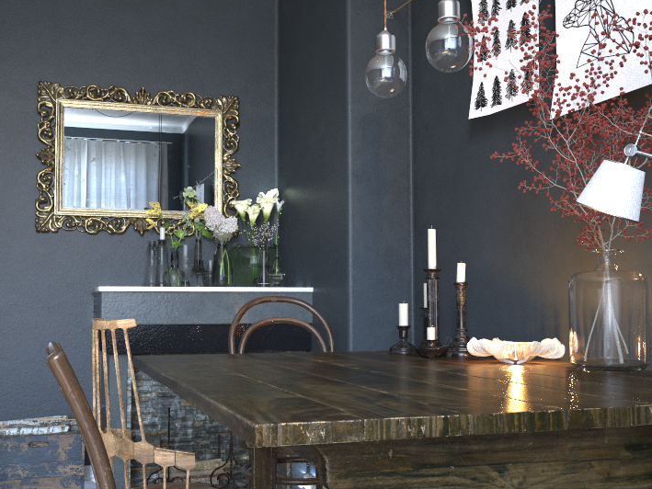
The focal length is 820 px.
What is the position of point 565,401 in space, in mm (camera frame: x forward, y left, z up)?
(1333, -389, -255)

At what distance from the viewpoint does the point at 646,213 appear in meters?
2.19

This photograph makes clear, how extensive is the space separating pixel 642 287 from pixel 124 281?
9.61 ft

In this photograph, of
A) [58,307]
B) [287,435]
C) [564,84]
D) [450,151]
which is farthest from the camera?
[58,307]

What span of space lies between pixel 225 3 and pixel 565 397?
11.9 ft

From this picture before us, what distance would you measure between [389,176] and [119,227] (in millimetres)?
1503

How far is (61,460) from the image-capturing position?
3.50 metres

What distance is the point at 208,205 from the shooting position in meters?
4.37

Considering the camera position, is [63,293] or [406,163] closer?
[406,163]

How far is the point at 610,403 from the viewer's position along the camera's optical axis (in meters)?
1.30

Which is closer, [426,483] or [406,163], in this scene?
[426,483]

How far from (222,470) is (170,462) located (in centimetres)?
212

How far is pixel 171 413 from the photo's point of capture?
13.8ft

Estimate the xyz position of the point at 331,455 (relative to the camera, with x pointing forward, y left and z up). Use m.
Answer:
(1.28, -0.01, -0.33)

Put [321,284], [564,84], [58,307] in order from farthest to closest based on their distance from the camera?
[58,307] → [321,284] → [564,84]

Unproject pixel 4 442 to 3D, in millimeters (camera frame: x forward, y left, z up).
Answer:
(3426, 1370, -843)

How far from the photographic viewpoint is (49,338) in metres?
4.07

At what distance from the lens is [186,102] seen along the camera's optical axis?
14.4 ft

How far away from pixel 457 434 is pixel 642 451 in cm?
50

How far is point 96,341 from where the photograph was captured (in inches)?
79.9

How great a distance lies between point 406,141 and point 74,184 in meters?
1.74

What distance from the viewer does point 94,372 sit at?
2068 millimetres
